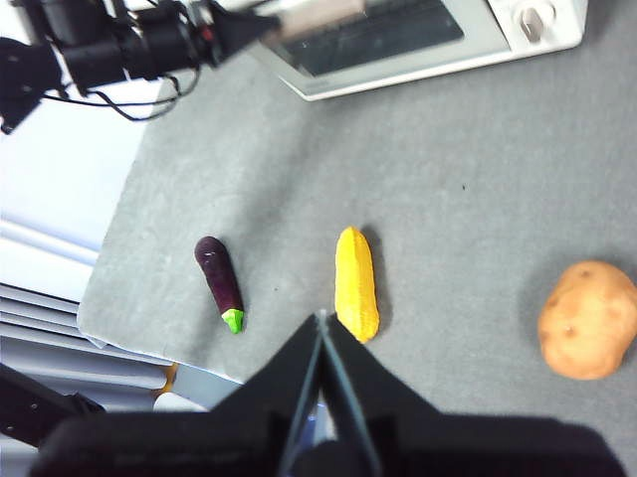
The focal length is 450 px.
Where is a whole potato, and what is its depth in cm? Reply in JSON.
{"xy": [587, 320], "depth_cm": 32.9}
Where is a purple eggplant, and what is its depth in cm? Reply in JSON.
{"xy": [220, 281], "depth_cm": 63.3}
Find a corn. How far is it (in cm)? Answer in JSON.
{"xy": [357, 283], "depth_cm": 48.4}
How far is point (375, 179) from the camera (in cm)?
56.7
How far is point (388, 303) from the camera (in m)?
0.495
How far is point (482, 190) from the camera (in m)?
0.475
